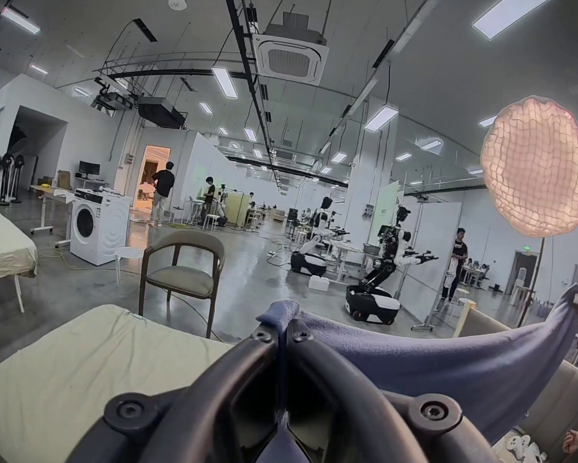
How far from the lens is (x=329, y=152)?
7825mm

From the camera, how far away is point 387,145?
589.5 centimetres

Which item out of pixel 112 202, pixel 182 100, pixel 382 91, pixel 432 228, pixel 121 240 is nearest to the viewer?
pixel 112 202

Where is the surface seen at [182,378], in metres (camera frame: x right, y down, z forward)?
(-0.374, 0.525, 0.598)

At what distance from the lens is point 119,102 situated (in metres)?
4.779

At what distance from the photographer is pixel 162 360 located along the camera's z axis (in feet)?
2.108

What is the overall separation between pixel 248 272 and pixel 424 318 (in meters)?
2.851

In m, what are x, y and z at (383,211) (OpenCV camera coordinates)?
(1.937, -0.395, 4.154)

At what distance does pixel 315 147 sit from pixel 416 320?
732.2 cm

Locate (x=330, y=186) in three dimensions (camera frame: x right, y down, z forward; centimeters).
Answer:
(152.7, -166.5, 778.3)

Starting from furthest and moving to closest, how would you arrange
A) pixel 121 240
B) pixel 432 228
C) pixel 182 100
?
pixel 182 100, pixel 432 228, pixel 121 240

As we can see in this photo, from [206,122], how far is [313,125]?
4.289 m

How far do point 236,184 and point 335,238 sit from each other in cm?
477.4

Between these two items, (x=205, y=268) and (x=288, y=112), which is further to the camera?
(x=288, y=112)

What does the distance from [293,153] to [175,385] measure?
26.832ft

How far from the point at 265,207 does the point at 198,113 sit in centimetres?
467.1

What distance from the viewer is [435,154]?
6877 millimetres

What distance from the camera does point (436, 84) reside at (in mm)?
3766

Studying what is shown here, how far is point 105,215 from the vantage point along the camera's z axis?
76.05 inches

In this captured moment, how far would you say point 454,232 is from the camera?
2.321m

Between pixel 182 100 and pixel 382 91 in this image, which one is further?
pixel 182 100

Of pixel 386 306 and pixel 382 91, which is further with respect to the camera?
pixel 382 91

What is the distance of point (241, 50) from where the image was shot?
9.116 feet
